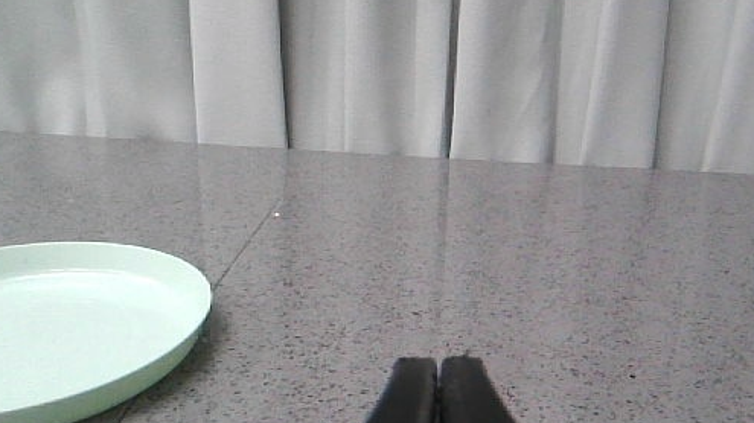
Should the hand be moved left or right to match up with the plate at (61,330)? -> I'm going with left.
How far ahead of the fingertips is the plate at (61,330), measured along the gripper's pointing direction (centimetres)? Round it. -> It's 18 cm.
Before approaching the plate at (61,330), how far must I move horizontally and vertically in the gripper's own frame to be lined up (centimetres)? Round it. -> It's 16 cm to the left and 9 cm down in the gripper's frame.
